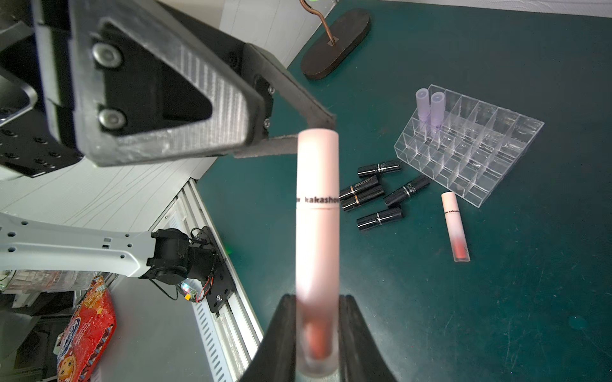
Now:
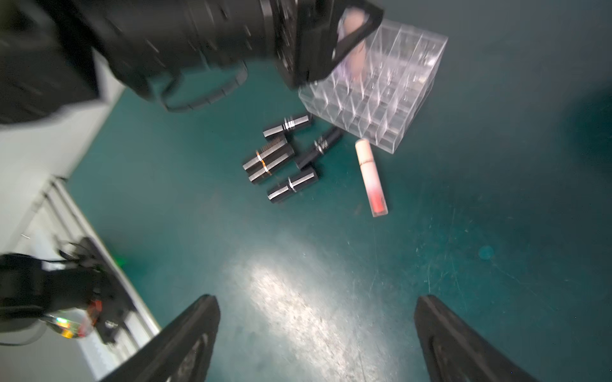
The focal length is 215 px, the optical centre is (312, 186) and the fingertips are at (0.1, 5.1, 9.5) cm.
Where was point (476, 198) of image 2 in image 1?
[569, 266]
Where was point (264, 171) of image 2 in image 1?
[355, 202]
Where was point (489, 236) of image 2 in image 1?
[582, 307]
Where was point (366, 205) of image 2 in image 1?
[448, 250]
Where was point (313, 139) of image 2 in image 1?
[403, 184]
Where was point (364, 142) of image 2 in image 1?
[450, 193]
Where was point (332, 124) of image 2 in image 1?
[420, 172]
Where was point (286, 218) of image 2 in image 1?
[370, 245]
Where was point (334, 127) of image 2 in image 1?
[423, 176]
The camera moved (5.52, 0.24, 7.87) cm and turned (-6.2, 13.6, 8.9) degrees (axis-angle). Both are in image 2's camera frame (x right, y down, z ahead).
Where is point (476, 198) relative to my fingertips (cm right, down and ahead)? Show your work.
Match in image 1: (569, 266)
Lens distortion: small
Without the rotation = (569, 266) rotated by (6.2, -13.6, -8.9) degrees = (473, 199)
Disparity in x = 473 - 476 = -3 px, too small to triangulate
Depth ≈ 24.2 cm
Right of the camera = (x - centre x) * depth / focal length = (476 - 312) * 24.2 / 215 = 18.5 cm
Down from the camera = (y - centre y) * depth / focal length = (198 - 186) * 24.2 / 215 = 1.4 cm
From the fingertips = (right, down, depth) - fingertips = (18.5, 1.4, 24.2) - (0.1, 5.1, 9.5) = (18.4, -3.7, 14.7) cm
Would the fingertips close on that exact spot? no
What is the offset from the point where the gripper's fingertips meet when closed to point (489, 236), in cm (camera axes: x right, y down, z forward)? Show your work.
Match in image 1: (582, 307)
Lens distortion: small
Without the rotation = (582, 307) rotated by (6.2, -13.6, -8.9) degrees = (482, 228)
Disparity in y = 228 - 236 = -8 px, too small to triangulate
Depth ≈ 23.1 cm
Right of the camera ≈ 19.0 cm
Down from the camera ≈ 5.1 cm
From the fingertips = (right, down, depth) - fingertips = (19.0, 5.1, 23.1) - (0.1, 5.1, 9.5) = (18.9, 0.0, 13.6) cm
Would the fingertips close on that exact spot? no
